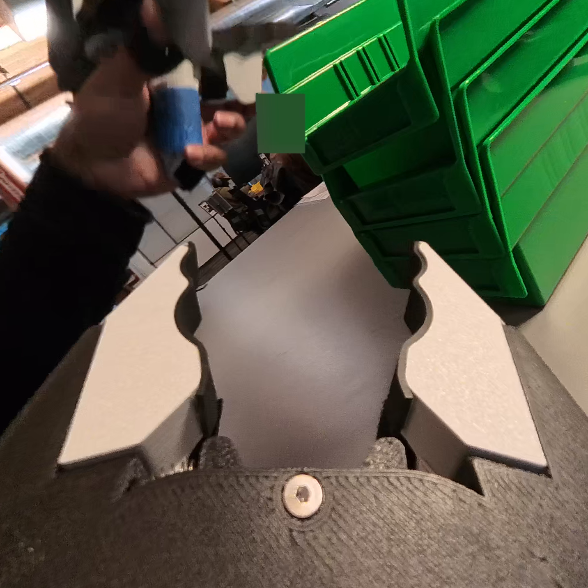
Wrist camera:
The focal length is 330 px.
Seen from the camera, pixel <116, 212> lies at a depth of 26.1 cm.
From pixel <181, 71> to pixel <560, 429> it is 28.9 cm.
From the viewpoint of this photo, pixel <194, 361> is 7.9 cm away.
